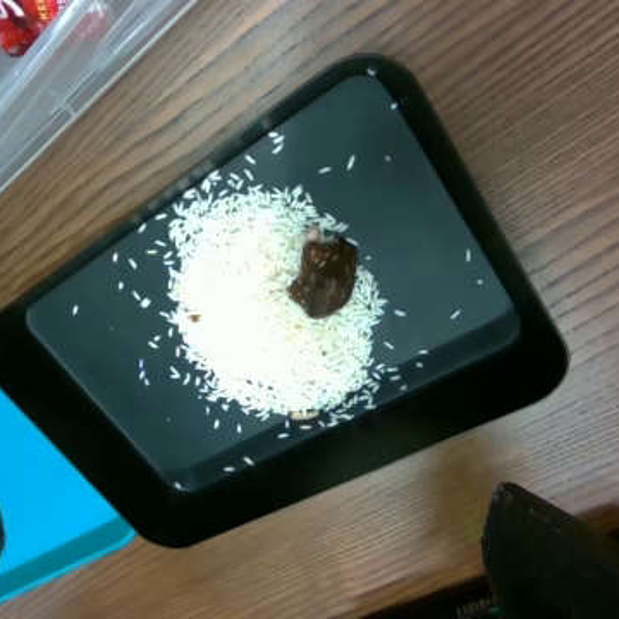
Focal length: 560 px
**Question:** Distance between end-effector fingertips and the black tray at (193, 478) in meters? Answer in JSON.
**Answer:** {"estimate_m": 0.30}

